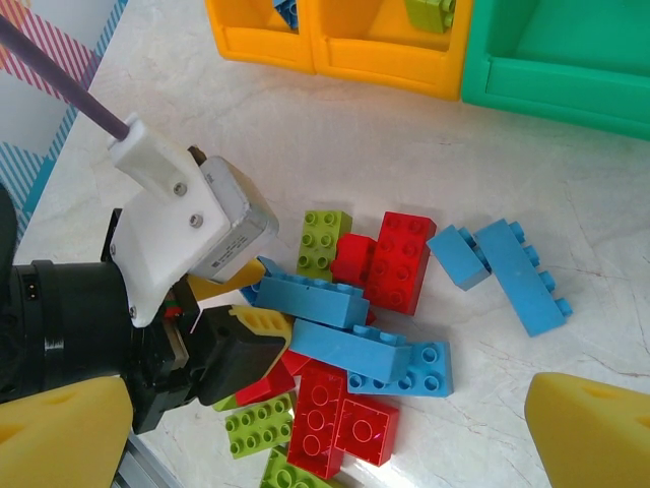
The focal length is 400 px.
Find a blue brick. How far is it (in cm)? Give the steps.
Position in the image: (367, 351)
Endpoints: (293, 330), (408, 363)
Apparent size = √((408 - 293)² + (363 - 330)²) = 120 px
Real size ≈ 6.8 cm
Depth = focal length × real size / apparent size = 400 × 6.8 / 120 = 22.7 cm
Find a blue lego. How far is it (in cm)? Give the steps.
Position in the image: (513, 263)
Endpoints: (494, 223), (553, 327)
Apparent size = √((553 - 494)² + (327 - 223)²) = 120 px
Real size ≈ 6.2 cm
Depth = focal length × real size / apparent size = 400 × 6.2 / 120 = 20.7 cm
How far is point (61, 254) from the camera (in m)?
0.492
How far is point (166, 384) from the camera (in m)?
0.182
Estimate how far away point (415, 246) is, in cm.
25.7
